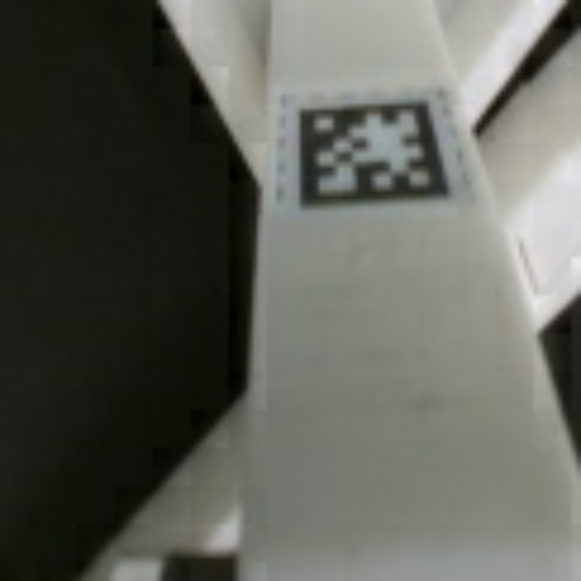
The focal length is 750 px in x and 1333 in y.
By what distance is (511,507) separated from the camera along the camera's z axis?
0.224 ft

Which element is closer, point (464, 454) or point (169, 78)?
point (464, 454)

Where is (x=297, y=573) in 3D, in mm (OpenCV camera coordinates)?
(1, 14, 67)

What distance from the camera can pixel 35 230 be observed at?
0.205 m

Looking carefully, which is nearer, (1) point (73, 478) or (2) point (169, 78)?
(2) point (169, 78)

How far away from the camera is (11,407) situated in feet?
0.714

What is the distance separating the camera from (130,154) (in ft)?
0.658

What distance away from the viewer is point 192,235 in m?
0.207

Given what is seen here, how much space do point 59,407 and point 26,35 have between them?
0.060m

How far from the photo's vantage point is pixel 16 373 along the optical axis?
215 mm

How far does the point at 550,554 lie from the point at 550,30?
0.478 feet

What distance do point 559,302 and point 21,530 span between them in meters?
0.155

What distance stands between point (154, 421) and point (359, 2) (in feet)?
0.369

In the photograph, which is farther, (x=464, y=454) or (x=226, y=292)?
(x=226, y=292)

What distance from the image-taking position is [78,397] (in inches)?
8.57

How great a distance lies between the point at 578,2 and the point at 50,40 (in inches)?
5.39

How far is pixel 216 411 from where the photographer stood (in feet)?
0.724

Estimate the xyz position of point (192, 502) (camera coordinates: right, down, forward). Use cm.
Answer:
(-2.6, 3.2, 20.8)

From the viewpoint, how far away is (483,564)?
67mm

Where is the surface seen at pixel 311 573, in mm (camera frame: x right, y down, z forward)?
(2, 14, 67)

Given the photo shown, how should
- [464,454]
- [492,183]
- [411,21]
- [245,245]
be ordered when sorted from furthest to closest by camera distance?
[245,245], [492,183], [411,21], [464,454]

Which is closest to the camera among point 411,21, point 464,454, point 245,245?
point 464,454
